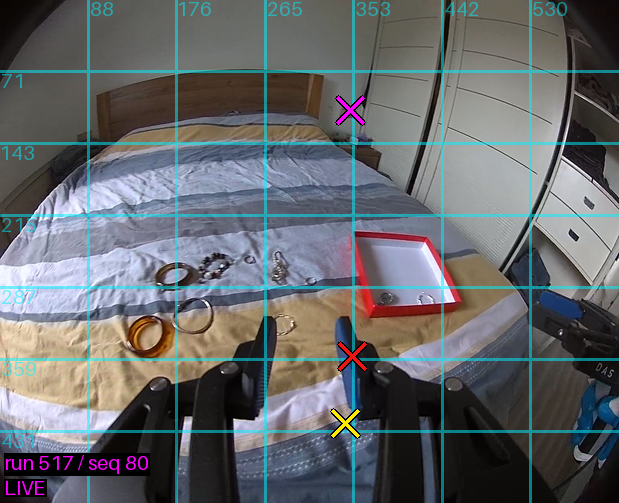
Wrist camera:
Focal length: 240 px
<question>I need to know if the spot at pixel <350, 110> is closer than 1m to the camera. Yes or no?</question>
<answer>no</answer>
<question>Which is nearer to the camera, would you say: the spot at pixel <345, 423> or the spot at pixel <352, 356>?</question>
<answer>the spot at pixel <352, 356></answer>
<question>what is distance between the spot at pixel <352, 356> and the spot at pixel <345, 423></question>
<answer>0.242m</answer>
